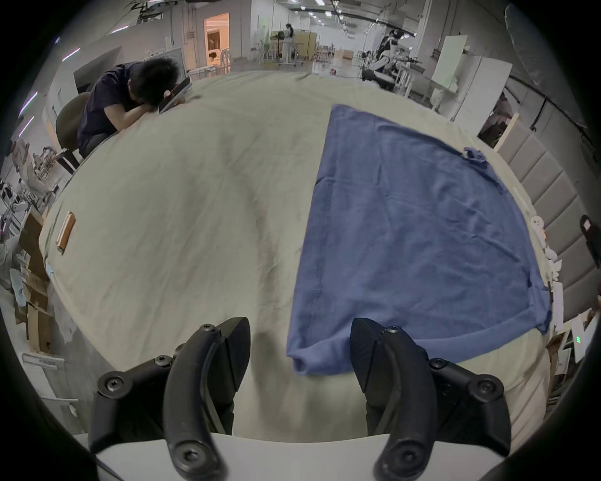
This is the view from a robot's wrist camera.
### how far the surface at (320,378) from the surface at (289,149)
26.5 cm.

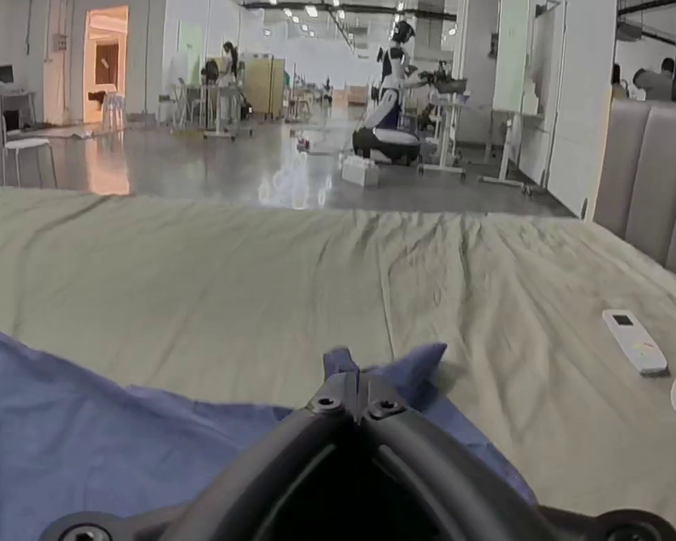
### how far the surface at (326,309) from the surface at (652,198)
73.5 cm.

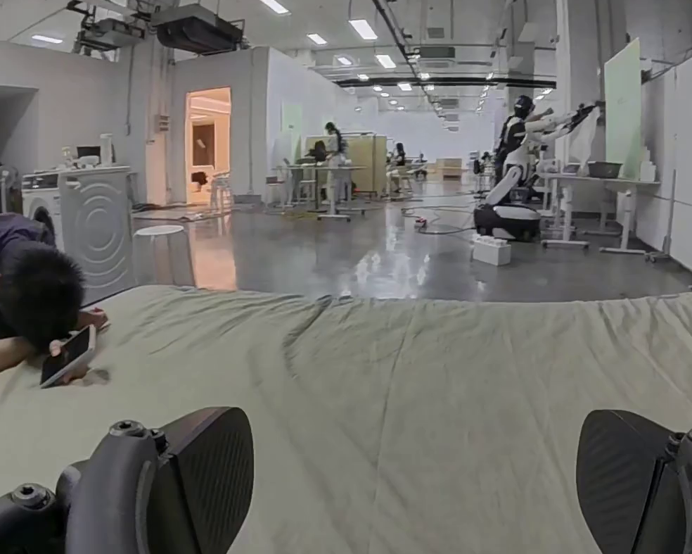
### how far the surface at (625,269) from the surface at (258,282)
296.8 cm.

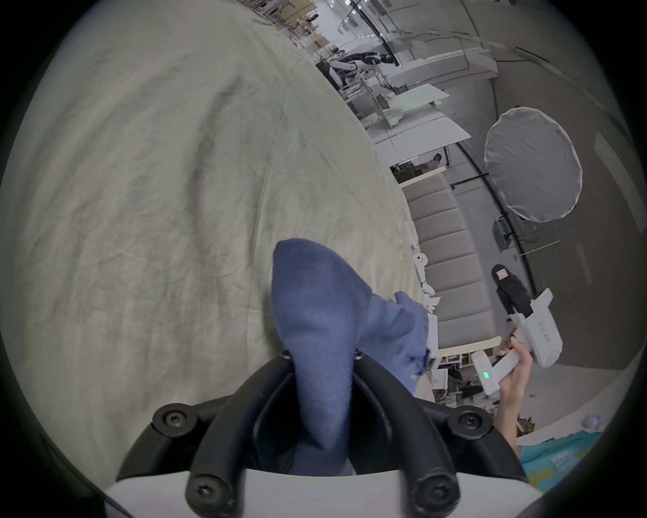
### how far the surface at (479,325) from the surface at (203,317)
115.0 cm.

